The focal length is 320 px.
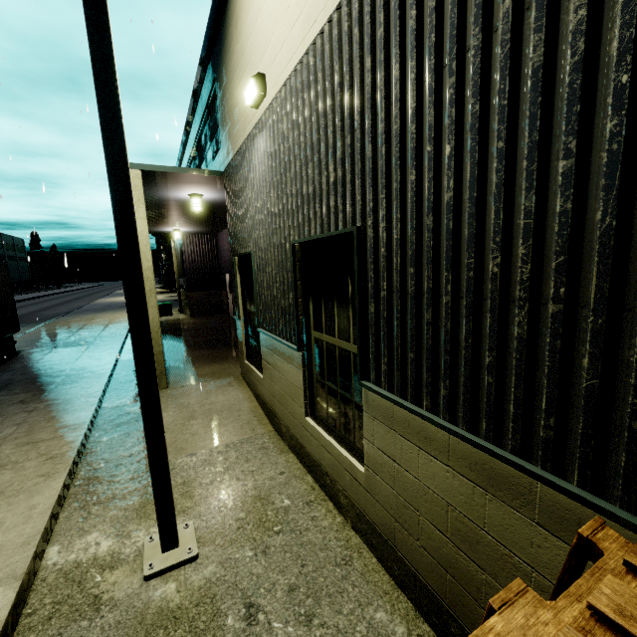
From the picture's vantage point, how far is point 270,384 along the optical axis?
6.06m

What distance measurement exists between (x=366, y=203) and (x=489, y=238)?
125 centimetres

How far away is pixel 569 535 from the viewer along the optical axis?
5.39ft

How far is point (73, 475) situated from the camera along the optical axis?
4.96 meters

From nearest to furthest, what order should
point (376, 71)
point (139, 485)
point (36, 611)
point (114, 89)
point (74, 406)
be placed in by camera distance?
point (376, 71) < point (114, 89) < point (36, 611) < point (139, 485) < point (74, 406)

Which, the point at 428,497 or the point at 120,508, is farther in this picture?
the point at 120,508

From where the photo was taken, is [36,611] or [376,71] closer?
[376,71]

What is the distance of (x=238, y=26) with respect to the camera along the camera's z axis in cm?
534

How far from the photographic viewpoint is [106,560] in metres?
3.49

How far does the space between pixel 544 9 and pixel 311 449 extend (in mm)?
4722

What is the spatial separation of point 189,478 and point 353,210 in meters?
4.51

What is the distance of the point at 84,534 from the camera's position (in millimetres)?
3854

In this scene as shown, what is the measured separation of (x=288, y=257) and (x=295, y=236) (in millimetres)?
390

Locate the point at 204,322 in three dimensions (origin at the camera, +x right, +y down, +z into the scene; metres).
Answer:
(-6.07, 0.24, 16.95)

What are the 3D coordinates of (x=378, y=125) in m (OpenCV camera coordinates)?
(0.49, -1.55, 2.57)

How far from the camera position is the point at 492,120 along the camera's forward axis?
5.75 ft

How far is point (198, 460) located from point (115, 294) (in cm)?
5604

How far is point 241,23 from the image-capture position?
5.19 metres

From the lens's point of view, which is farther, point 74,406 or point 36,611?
point 74,406

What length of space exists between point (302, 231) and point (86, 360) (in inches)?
426

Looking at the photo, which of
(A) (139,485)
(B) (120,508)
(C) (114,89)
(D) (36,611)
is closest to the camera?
(C) (114,89)

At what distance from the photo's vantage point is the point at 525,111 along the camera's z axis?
5.25 feet

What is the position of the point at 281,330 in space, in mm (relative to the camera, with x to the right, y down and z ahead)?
(-607, 202, 5176)
